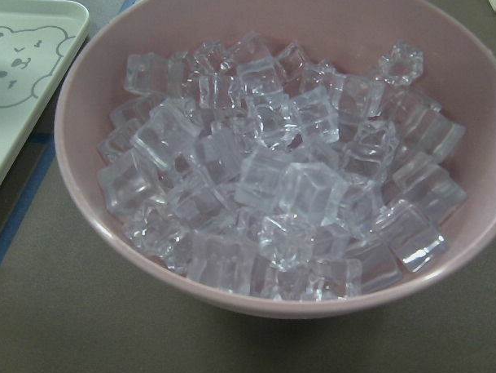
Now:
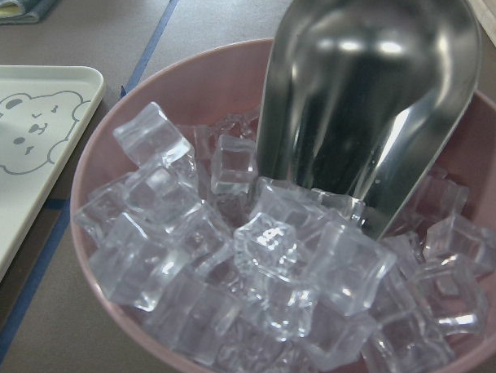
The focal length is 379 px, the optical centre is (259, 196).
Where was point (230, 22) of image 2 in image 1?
out of view
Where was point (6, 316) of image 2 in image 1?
out of view
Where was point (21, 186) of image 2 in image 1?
[5, 119]
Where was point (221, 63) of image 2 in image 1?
out of view
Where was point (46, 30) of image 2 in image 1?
out of view
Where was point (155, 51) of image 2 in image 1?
out of view
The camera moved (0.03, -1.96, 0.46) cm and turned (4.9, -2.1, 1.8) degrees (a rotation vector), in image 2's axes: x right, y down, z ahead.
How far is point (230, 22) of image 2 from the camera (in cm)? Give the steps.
Match in image 1: out of view, so can't triangulate
Depth ≈ 42.9 cm
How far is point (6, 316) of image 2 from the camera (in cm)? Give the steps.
Match in image 1: out of view, so can't triangulate
Depth ≈ 23.2 cm
